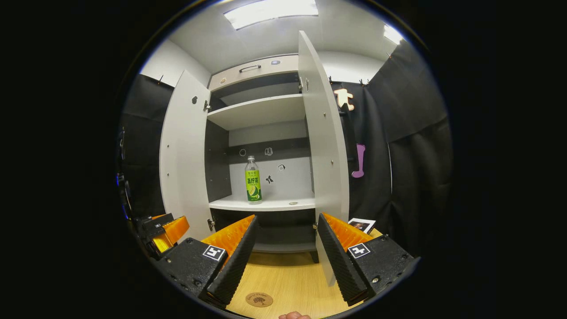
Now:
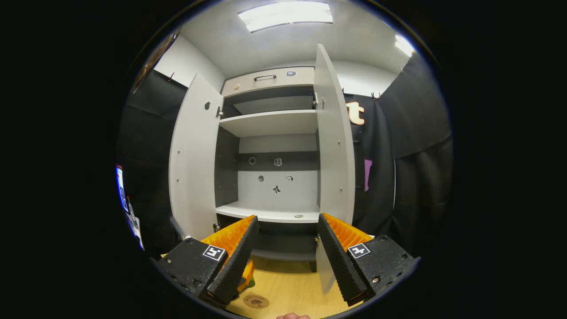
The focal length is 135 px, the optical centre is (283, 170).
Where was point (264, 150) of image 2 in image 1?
[254, 140]
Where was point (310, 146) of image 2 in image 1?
[300, 133]
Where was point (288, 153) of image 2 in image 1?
[277, 141]
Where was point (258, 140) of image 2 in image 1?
[247, 131]
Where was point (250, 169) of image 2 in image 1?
[241, 161]
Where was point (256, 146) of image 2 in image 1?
[246, 138]
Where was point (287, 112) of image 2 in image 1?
[273, 99]
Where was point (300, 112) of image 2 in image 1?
[286, 97]
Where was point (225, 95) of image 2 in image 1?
[212, 89]
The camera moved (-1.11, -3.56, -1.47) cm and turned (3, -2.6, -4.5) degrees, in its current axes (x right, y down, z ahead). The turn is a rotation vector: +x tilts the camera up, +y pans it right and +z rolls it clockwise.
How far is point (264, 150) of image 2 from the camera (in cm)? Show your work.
Match in image 1: (254, 140)
Lens distortion: small
With the camera's turn undone = (254, 140) rotated by (-3, 2.6, 4.5) degrees = (263, 146)
Shift in y = 146 - 150 = -4 px, too small to triangulate
Estimated depth ≈ 85.6 cm
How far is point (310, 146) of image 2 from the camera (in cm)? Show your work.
Match in image 1: (300, 133)
Lens distortion: too large to triangulate
Estimated depth ≈ 80.2 cm
